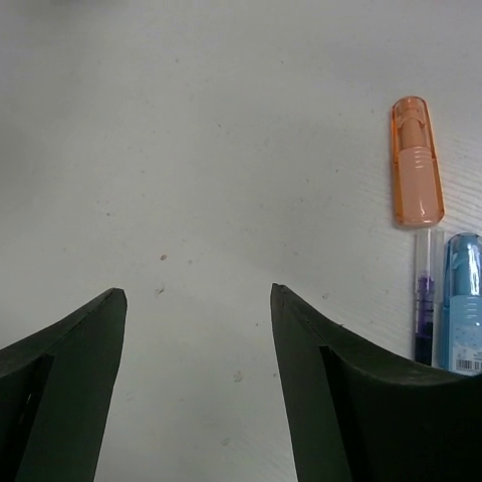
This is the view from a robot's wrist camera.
Question: How far is the blue stick @ (x=466, y=301) located from the purple pen @ (x=426, y=291) (centimetres)?
Answer: 2.2

Question: wondering how long the orange stick @ (x=417, y=161) is
Report lengths in centimetres.
Answer: 8.6

